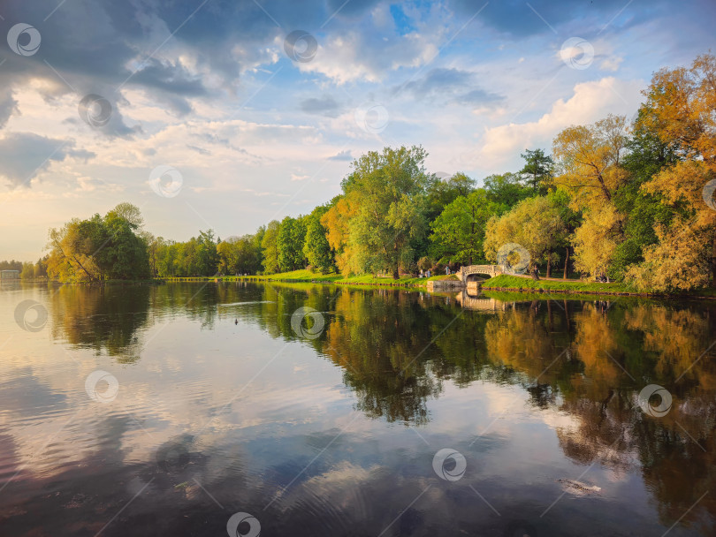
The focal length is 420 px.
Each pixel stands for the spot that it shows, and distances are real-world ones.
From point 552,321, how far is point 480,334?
8.53 meters

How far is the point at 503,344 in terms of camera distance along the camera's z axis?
73.6 ft

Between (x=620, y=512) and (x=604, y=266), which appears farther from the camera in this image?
(x=604, y=266)

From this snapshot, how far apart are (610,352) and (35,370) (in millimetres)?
24954

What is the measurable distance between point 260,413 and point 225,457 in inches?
114

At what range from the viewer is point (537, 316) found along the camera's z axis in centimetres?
3328

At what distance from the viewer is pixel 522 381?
1545cm

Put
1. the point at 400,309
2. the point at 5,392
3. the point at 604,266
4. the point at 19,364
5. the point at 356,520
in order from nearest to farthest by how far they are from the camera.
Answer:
1. the point at 356,520
2. the point at 5,392
3. the point at 19,364
4. the point at 400,309
5. the point at 604,266

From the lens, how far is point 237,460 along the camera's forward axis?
9109 mm

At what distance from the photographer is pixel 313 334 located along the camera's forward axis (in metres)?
26.6

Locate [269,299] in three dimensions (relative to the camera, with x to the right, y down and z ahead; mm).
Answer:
(-11425, 4036, 54344)

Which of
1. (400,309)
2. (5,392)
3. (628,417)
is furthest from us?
(400,309)

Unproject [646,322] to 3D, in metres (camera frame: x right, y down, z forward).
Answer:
(19.83, 3.73, 29.03)

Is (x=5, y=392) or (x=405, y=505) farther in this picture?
(x=5, y=392)

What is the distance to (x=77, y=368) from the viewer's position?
1727 cm

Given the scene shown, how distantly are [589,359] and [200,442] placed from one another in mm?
16178

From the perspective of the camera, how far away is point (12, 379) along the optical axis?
15844mm

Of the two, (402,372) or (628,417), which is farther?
(402,372)

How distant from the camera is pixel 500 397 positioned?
44.4ft

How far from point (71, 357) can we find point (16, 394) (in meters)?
5.67

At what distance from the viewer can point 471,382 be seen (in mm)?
15305

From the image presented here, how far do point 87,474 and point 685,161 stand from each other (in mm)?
51600

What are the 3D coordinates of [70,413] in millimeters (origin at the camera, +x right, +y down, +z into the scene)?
(-8240, 4164, 12102)
